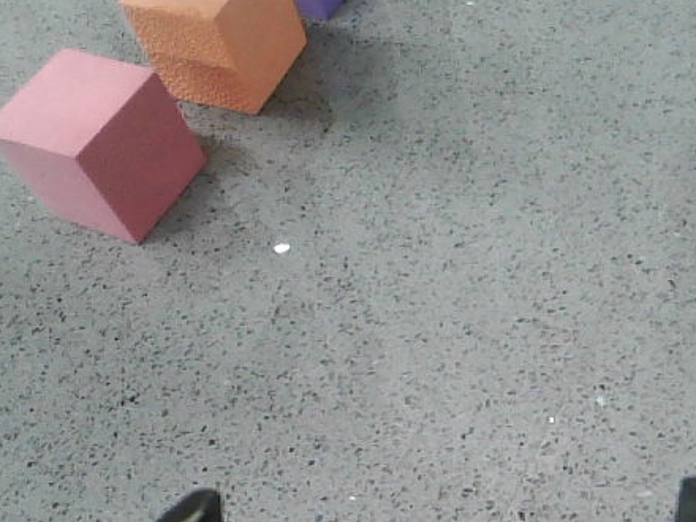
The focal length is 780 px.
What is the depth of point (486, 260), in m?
0.349
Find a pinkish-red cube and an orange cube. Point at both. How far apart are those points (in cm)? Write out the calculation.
Pinkish-red cube: pixel (95, 144), depth ≈ 34.2 cm
Orange cube: pixel (220, 34), depth ≈ 38.1 cm
Difference in the image plane ≈ 7.6 cm
Depth difference = 38.1 - 34.2 = 3.9 cm
Total distance = √(difference in the image plane² + depth difference²) = √(7.6² + 3.9²) = 8.5 cm
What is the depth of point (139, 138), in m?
0.363
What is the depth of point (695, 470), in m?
0.284
